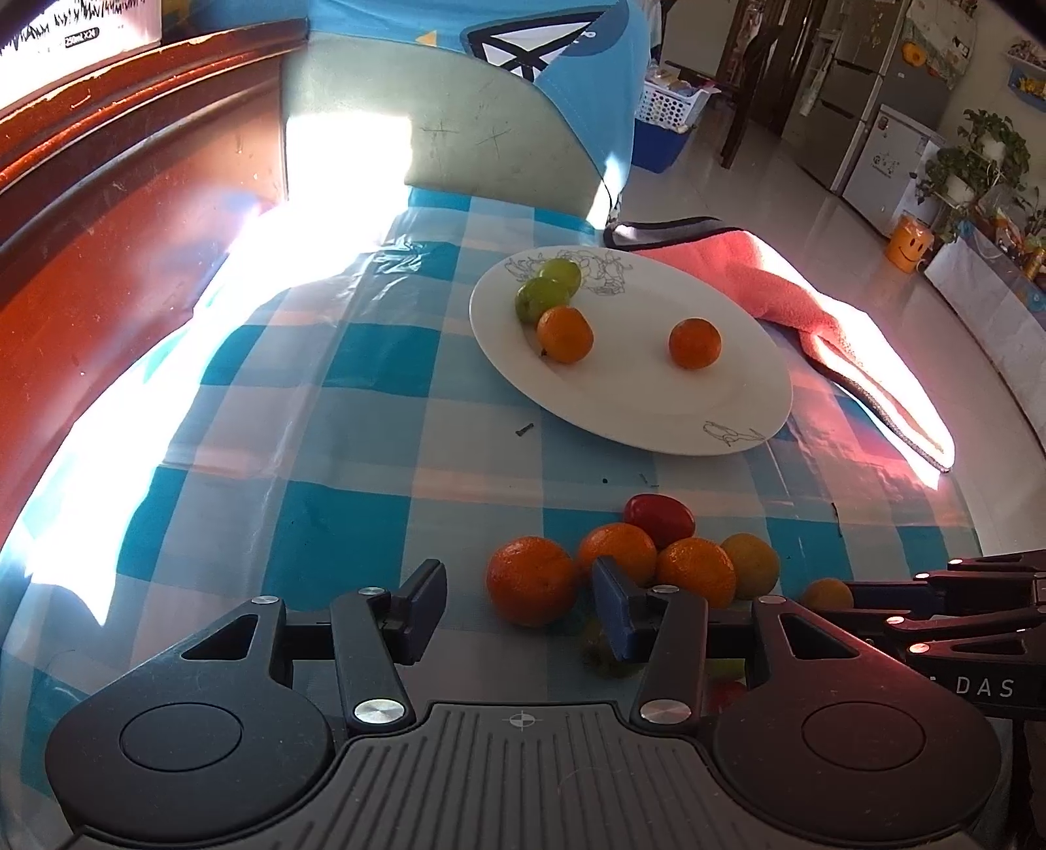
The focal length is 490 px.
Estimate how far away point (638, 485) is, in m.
0.23
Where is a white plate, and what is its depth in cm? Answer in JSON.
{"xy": [626, 393], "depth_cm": 25.9}
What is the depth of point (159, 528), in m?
0.17
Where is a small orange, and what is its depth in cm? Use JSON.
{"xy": [564, 335], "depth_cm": 25.0}
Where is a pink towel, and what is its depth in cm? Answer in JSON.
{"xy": [739, 263], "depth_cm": 36.9}
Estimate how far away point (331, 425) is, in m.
0.22
